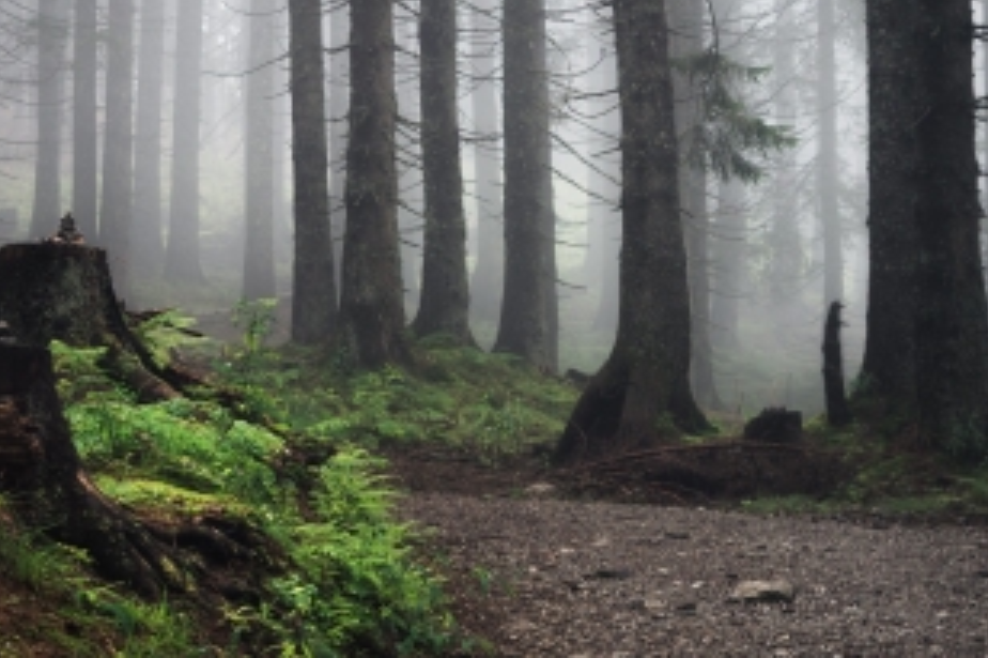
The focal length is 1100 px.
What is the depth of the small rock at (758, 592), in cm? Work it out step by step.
Opposite edges: (731, 591), (795, 591)
Actual span ≈ 35.5 cm
Apparent span = 795 − 731 = 64 px
Depth = focal length × actual span / apparent span = 1100 × 35.5 / 64 = 610.2 cm
